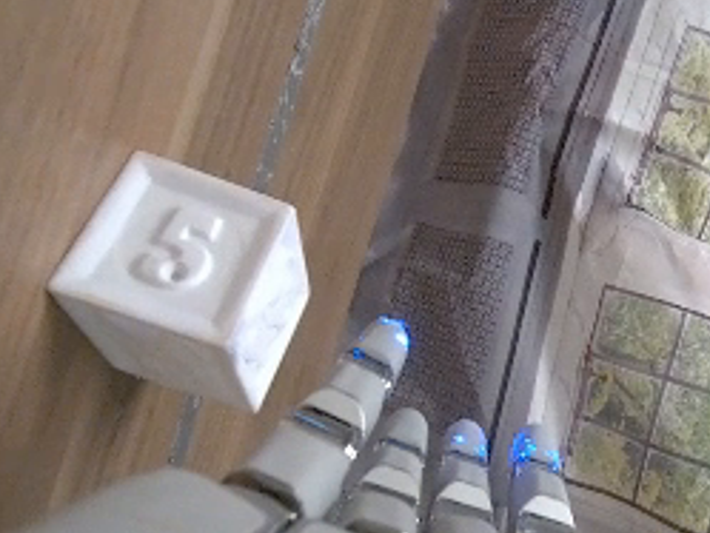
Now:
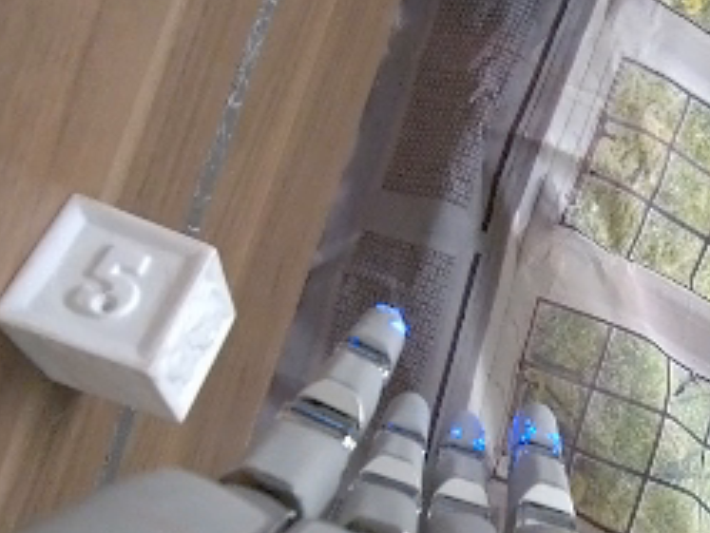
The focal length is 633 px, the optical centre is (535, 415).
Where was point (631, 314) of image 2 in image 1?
[706, 299]
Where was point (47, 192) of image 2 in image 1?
[106, 147]
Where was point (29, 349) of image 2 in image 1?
[91, 327]
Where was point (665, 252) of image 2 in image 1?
out of view
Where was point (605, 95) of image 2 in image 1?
[670, 67]
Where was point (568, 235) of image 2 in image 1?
[635, 216]
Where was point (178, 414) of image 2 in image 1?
[253, 400]
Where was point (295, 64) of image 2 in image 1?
[353, 35]
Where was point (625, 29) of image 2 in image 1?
out of view
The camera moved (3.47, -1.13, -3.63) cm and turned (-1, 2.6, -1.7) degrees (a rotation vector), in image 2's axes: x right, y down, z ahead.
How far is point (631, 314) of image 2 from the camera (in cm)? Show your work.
Same point in image 1: (706, 299)
Lens distortion: small, but non-square pixels can throw off triangulation
Depth by eye ~ 57.0 cm
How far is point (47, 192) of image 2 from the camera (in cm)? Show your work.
Same point in image 1: (106, 147)
Lens distortion: small, but non-square pixels can throw off triangulation
Depth by eye ~ 22.3 cm
